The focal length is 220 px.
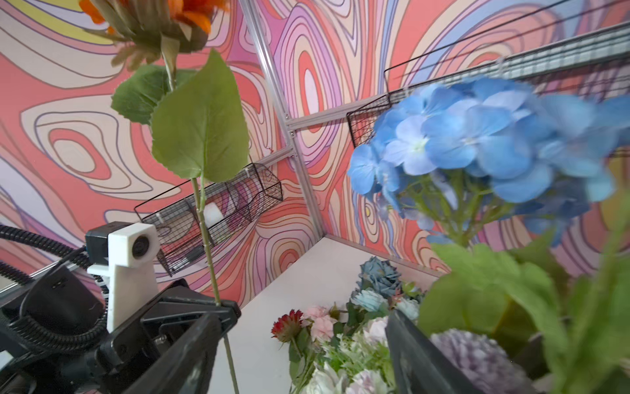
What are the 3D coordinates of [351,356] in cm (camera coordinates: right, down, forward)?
(4.6, 13.9, 20.4)

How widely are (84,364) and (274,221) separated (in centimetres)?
66.3

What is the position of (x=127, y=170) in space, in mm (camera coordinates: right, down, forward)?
(-459, -65, 578)

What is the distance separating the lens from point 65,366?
218mm

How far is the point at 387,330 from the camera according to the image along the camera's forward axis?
100mm

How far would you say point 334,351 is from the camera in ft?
0.767

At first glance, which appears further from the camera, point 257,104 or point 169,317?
point 257,104

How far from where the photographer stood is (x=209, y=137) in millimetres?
159

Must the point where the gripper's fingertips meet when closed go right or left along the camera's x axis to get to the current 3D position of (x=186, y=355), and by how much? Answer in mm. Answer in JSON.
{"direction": "left", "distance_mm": 34}

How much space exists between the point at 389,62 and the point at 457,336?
527 millimetres

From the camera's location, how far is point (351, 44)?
55.1 centimetres

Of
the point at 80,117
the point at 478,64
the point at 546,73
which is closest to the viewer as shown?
the point at 546,73

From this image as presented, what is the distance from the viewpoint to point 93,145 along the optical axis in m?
0.535

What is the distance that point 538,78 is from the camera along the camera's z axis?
34.4 cm

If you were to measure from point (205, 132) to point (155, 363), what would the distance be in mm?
130

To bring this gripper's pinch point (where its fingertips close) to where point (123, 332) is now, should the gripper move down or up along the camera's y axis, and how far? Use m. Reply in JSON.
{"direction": "down", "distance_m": 0.053}

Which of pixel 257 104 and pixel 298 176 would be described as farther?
pixel 298 176

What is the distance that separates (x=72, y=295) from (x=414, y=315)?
502mm

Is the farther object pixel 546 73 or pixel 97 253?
pixel 546 73

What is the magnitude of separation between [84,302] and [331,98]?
0.658m

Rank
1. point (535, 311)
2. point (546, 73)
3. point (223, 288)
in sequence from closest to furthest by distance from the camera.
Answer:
point (535, 311) → point (546, 73) → point (223, 288)

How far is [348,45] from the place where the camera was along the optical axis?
557 millimetres

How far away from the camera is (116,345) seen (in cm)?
17.3

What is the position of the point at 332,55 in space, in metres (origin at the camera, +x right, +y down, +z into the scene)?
(0.083, -0.360, 0.602)

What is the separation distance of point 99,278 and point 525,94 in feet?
1.157

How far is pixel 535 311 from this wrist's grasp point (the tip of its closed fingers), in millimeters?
117

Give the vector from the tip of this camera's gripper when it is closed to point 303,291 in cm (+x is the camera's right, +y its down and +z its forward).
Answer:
(0.6, 23.6, 61.9)
